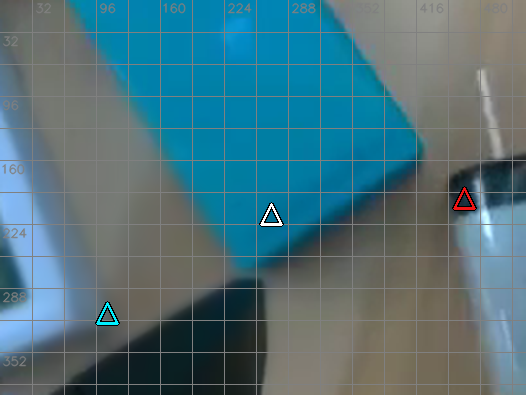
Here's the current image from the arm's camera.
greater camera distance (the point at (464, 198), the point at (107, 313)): the point at (107, 313)
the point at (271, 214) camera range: 13 cm
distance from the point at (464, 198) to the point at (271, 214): 3 cm
